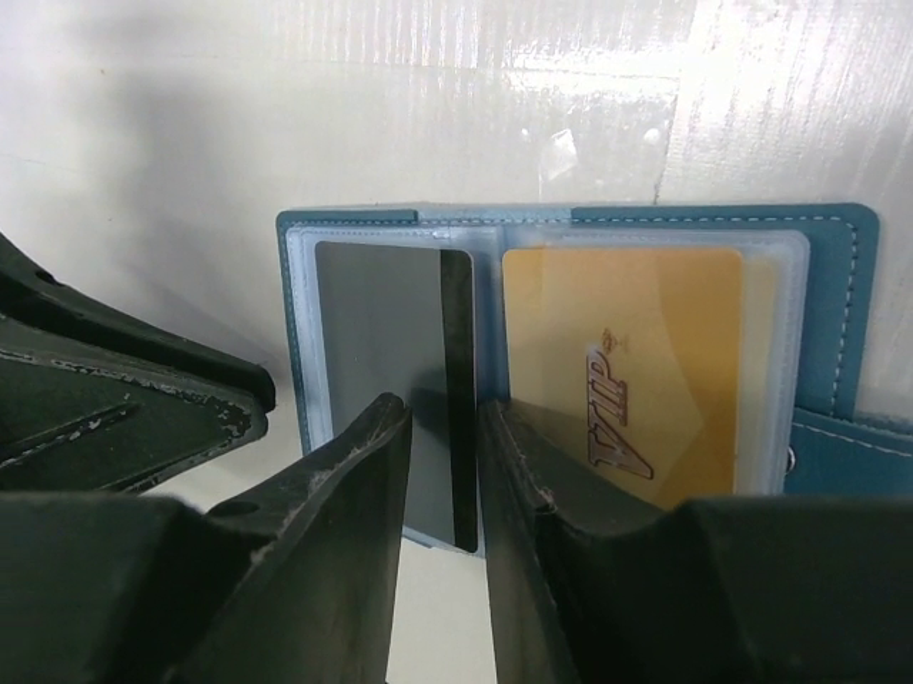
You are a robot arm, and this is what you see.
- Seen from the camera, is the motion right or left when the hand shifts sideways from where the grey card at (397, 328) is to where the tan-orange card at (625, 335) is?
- right
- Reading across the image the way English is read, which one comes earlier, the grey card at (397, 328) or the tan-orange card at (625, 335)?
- the grey card
